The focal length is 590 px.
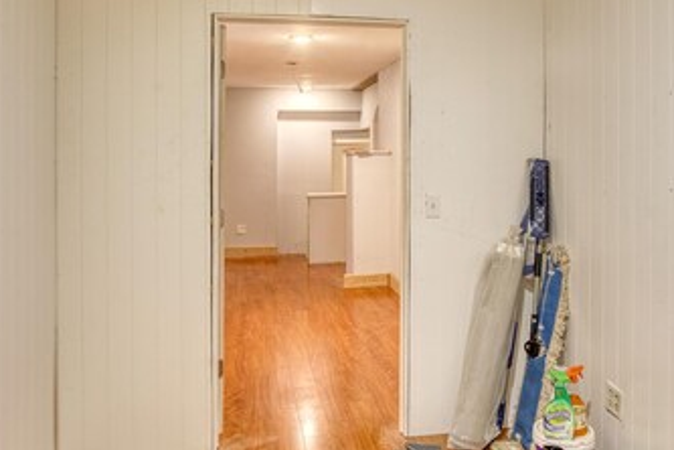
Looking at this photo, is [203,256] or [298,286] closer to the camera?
[203,256]

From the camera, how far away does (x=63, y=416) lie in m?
2.80

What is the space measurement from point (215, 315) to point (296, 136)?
6.22 meters

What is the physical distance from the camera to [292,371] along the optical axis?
4.00 metres

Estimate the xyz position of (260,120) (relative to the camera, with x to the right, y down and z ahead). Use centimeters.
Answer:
(-111, -154, 870)

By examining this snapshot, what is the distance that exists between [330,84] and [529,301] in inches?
223

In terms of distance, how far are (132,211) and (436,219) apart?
1.47 metres

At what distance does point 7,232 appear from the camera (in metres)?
2.20

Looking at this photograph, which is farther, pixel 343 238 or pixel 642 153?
pixel 343 238

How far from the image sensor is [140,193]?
2.79m

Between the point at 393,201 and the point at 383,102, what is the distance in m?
1.27

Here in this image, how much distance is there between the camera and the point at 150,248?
2.81 metres

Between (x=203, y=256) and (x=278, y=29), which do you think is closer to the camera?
(x=203, y=256)

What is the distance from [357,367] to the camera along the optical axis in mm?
4059

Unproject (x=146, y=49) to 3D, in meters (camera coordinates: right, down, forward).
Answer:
(-0.87, -0.81, 2.74)

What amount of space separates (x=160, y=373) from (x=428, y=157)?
166 centimetres

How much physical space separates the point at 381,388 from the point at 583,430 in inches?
59.1

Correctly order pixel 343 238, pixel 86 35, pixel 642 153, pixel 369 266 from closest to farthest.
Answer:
pixel 642 153
pixel 86 35
pixel 369 266
pixel 343 238

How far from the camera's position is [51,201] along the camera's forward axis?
2.68 meters

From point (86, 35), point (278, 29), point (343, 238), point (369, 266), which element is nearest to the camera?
point (86, 35)

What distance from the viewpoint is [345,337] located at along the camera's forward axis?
4772 mm

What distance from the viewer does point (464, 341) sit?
3.05 m

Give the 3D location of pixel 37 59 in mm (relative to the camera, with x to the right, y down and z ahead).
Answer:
(-1230, -683, 2471)
